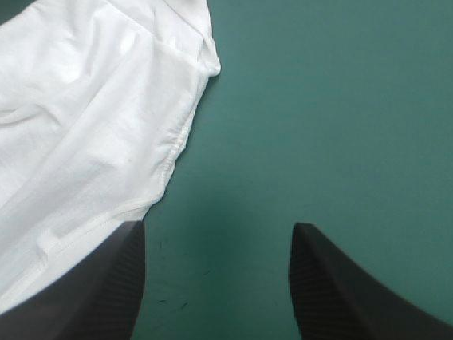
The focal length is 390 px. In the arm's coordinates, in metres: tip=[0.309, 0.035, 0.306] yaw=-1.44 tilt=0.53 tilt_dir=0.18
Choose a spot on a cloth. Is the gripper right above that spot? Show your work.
Cloth: pixel (80, 92)
Spot straight below the gripper: (219, 227)
Gap right in the image ≈ -0.123 m
Gap up in the image ≈ 0.113 m
Image right, in the arm's axes = (cos(yaw), sin(yaw)) = (cos(-1.44), sin(-1.44)) = (0.130, -0.991)
Image up, in the arm's axes = (-sin(yaw), cos(yaw)) = (0.991, 0.130)
Move = gap right × image right + gap up × image up = -0.123 × (0.130, -0.991) + 0.113 × (0.991, 0.130) = (0.096, 0.137) m
Goal = tip + move = (0.309, 0.035) + (0.096, 0.137) = (0.405, 0.172) m
Length of the move = √(0.096² + 0.137²) = 0.167 m
Lined up (within 0.02 m)? 0.167 ≥ 0.02, so no
